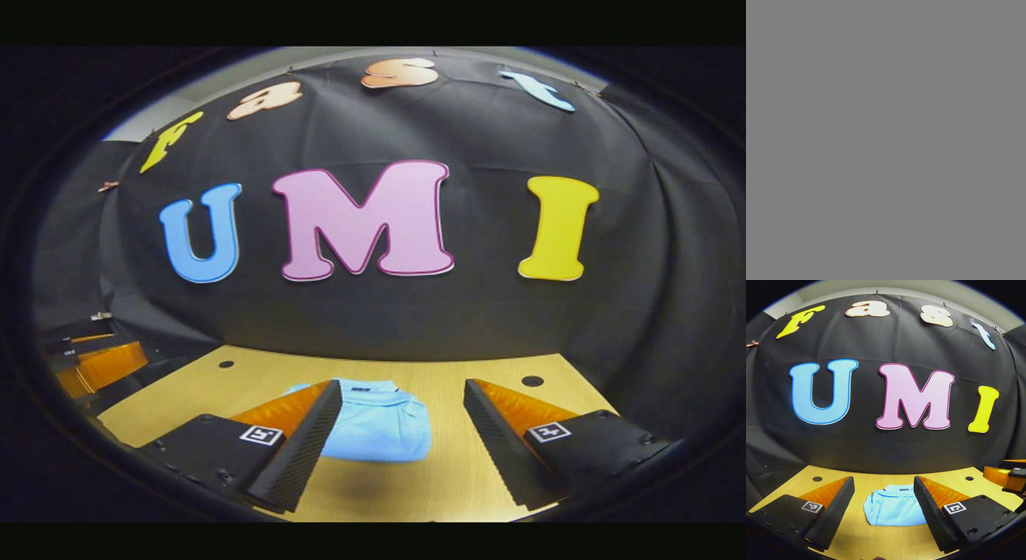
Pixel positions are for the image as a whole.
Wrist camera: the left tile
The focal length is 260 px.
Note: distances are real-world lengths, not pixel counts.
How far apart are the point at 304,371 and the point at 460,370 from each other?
0.43m

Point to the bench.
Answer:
(445, 486)

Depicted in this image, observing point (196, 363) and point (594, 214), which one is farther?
point (196, 363)

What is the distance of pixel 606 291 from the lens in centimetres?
45.8

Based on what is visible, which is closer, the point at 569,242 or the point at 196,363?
the point at 569,242

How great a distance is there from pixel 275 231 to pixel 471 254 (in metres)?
0.46

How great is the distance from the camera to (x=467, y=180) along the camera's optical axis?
0.46m

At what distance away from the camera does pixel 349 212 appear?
1.691ft

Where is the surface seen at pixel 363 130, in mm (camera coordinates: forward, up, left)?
(465, 380, 32)

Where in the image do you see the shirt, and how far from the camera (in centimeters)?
(379, 424), 41.8 centimeters

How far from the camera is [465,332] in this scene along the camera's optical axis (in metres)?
0.58

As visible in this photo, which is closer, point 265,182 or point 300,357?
point 265,182

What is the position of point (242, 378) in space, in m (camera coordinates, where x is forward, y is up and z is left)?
(0.616, -0.323, 0.399)

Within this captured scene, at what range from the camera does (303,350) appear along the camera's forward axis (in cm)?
68.5

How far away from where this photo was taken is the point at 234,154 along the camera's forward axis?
54.2cm

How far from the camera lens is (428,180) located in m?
0.47

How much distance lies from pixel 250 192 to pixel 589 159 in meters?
0.88

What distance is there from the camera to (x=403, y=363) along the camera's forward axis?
2.112ft

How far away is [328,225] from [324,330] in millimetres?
310
